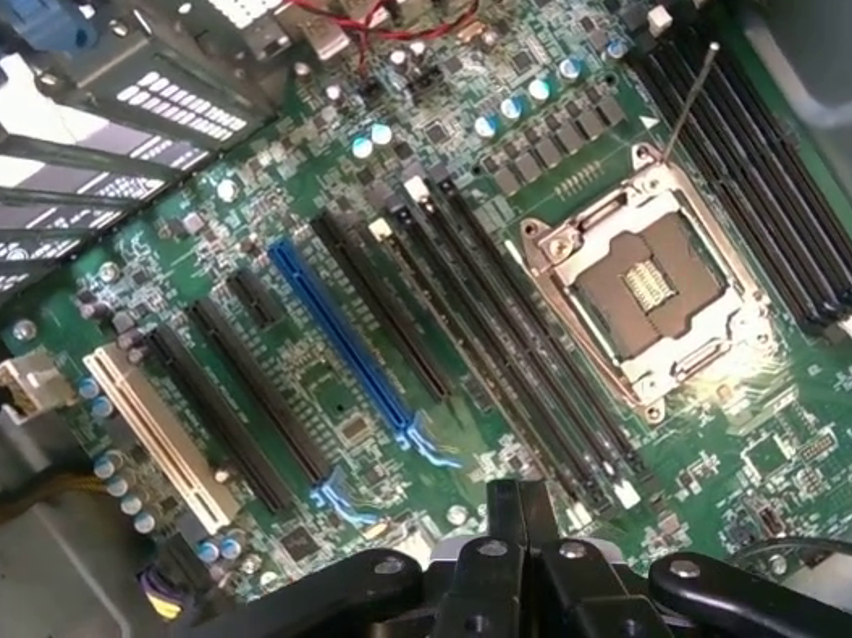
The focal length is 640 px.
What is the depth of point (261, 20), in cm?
22.2
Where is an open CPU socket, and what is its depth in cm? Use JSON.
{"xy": [647, 288], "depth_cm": 26.6}
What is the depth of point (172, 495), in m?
0.263
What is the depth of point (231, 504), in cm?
25.9
